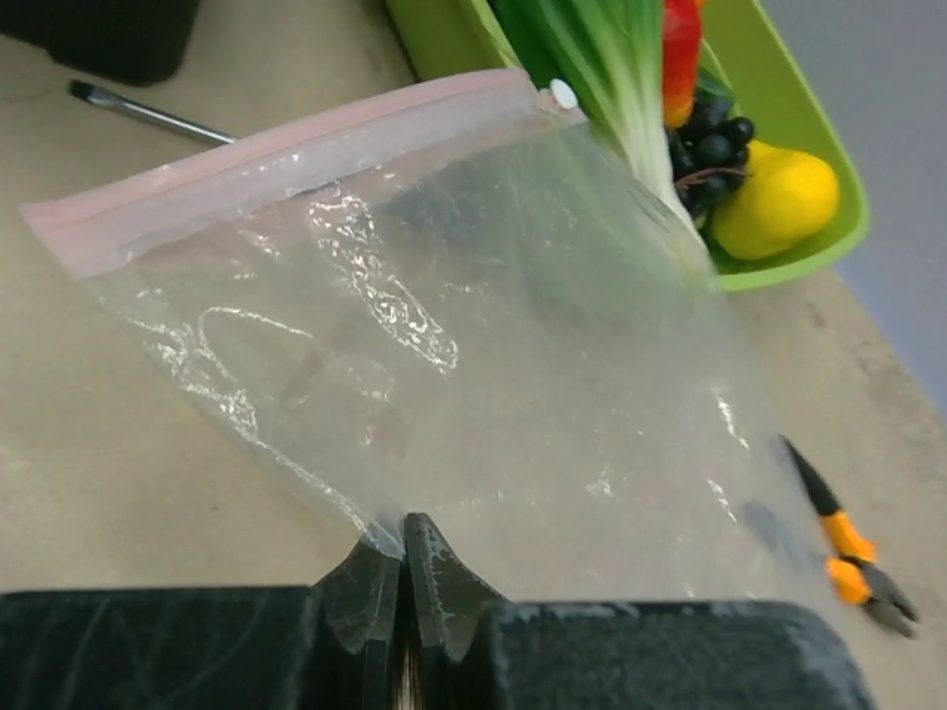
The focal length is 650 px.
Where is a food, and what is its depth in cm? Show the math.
Position in the image: (782, 208)
Opposite edges: (748, 258), (806, 154)
Size in pixels = sqrt((806 - 748)^2 + (258 - 154)^2) = 119 px
Real size: about 7.0 cm
Distance from the camera = focal length * real size / size in pixels = 650 * 7.0 / 119 = 38.2 cm
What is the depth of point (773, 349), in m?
0.45
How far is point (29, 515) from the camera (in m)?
0.21
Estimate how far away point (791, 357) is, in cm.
45.7
